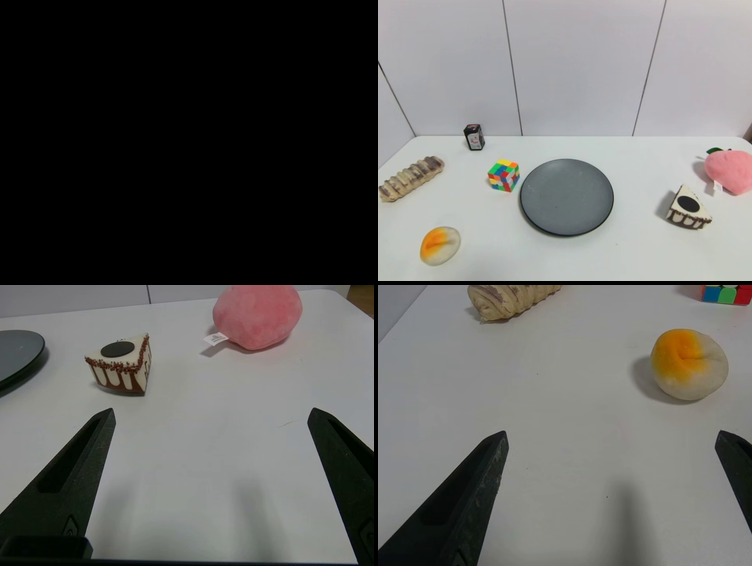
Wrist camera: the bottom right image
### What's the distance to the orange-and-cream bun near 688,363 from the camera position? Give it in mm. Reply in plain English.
Relative to the camera, the orange-and-cream bun near 688,363 sits at a depth of 220 mm.

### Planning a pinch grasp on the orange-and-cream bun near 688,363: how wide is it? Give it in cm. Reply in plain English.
The orange-and-cream bun near 688,363 is approximately 6.3 cm in width.

